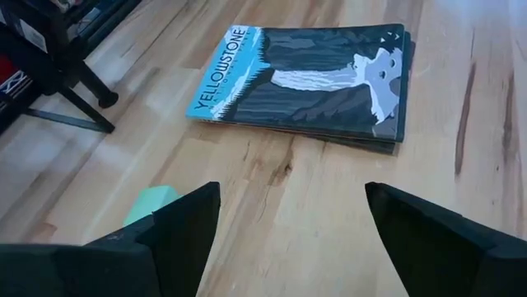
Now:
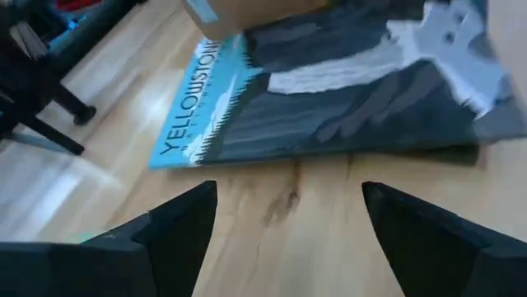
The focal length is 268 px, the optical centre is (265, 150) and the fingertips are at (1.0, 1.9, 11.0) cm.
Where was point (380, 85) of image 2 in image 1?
[336, 94]
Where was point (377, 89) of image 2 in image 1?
[334, 96]
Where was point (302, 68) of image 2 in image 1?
[295, 71]
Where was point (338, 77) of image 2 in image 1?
[314, 83]
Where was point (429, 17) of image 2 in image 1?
[378, 58]
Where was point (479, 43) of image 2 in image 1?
[394, 83]
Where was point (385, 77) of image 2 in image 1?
[341, 90]
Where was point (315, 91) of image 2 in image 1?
[299, 89]
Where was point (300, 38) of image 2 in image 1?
[299, 48]
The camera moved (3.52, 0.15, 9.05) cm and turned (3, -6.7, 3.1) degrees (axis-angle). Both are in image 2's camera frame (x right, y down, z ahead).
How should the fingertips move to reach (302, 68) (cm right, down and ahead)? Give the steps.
Same point in image 1: (295, 71)
Lens distortion: small
Corrected for the turn = (295, 71) rotated by (-3, 6.7, -3.1) degrees = (323, 82)
Disparity in x = 323 - 302 = 21 px
Pixels from centre = 323 - 265 = 58 px
Depth = (focal length × move right - pixels from centre × move ahead) / disparity = (268 × 3.52 - 58 × 9.05) / 21 = (943.36 - 524.9) / 21 = 418.46 / 21 = 19.9 cm
Right of the camera = (x - centre x) × depth / focal length = (302 - 265) × 19.9 / 268 = 2.7 cm
Down from the camera = (y - centre y) × depth / focal length = (68 - 150) × 19.9 / 268 = -6.1 cm
From the fingertips = (right, down, depth) - fingertips = (2.7, -6.1, 19.9) - (1.0, 1.9, 11.0) = (1.7, -8.0, 8.9) cm
Would the fingertips close on that exact spot? no
